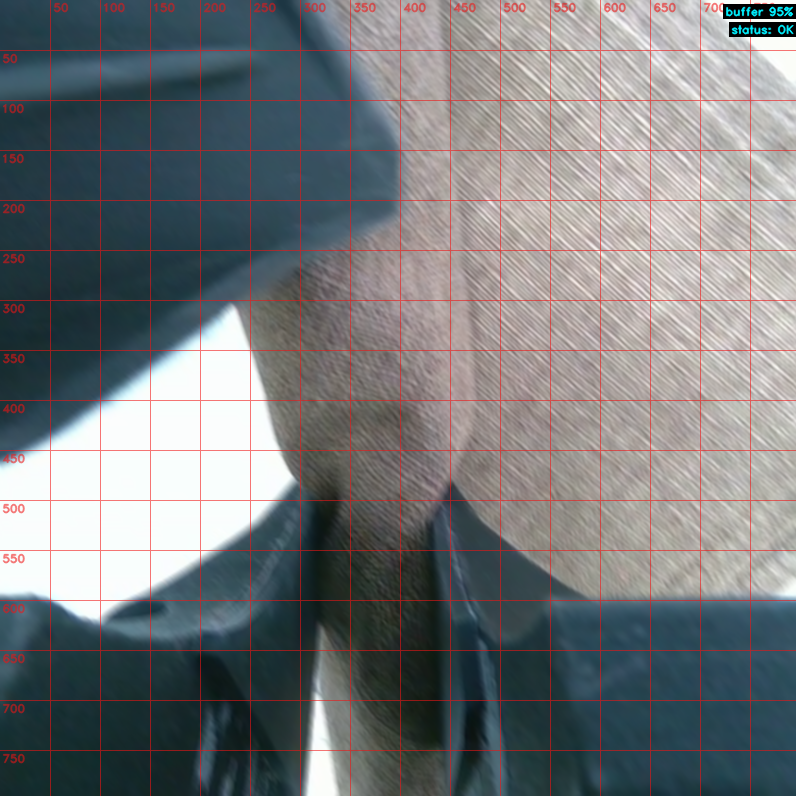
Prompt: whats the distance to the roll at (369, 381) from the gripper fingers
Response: 0.037 m

